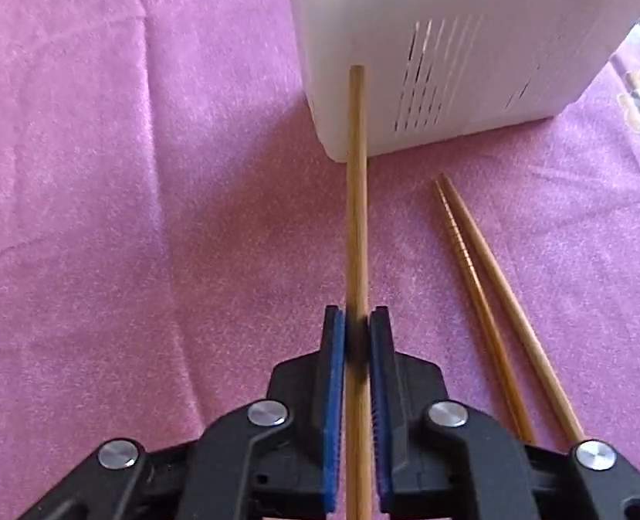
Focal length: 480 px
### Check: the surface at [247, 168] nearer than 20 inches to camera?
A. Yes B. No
A

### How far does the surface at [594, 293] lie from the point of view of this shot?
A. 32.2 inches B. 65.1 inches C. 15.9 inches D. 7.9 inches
D

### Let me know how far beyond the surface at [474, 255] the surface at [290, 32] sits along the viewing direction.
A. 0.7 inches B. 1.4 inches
B

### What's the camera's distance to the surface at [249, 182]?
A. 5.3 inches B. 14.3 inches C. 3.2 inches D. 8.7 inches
D

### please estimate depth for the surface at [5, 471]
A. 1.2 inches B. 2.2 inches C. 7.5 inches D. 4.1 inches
C

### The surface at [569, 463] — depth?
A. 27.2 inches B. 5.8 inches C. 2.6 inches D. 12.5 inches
C

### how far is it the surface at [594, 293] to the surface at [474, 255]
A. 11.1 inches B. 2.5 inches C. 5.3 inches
B

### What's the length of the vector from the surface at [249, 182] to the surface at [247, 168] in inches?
0.3 inches

